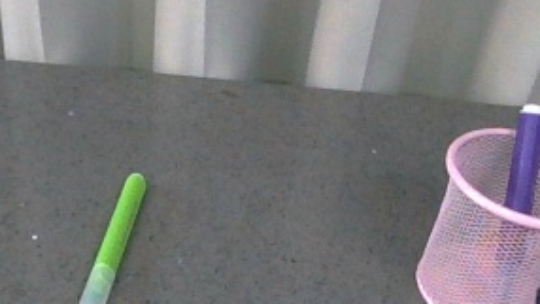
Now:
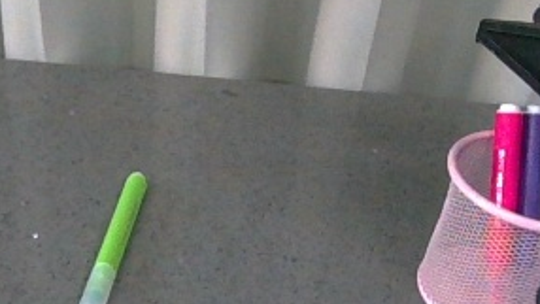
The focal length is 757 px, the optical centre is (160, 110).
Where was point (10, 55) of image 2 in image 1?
[9, 56]
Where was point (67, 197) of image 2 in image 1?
[66, 198]
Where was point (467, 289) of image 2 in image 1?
[468, 287]
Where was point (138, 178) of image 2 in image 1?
[137, 179]
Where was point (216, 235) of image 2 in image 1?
[215, 235]
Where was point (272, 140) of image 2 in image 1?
[272, 141]
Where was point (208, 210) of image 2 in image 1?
[207, 211]
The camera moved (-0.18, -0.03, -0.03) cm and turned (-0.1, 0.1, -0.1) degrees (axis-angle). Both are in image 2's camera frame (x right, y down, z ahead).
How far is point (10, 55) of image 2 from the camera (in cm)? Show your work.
In image 1: (9, 56)
Lens distortion: small
Without the rotation = (9, 56) rotated by (0.1, -0.1, 0.1) degrees = (8, 54)
Parallax in x = 8 − 10 = -2 px, too small to triangulate
Estimated depth ≈ 72.8 cm
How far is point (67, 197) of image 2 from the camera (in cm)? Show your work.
In image 1: (66, 198)
Lens distortion: small
Without the rotation = (66, 198) rotated by (0.1, -0.1, 0.1) degrees = (65, 197)
Parallax in x = 65 − 67 = -2 px, too small to triangulate
Estimated depth ≈ 54.9 cm
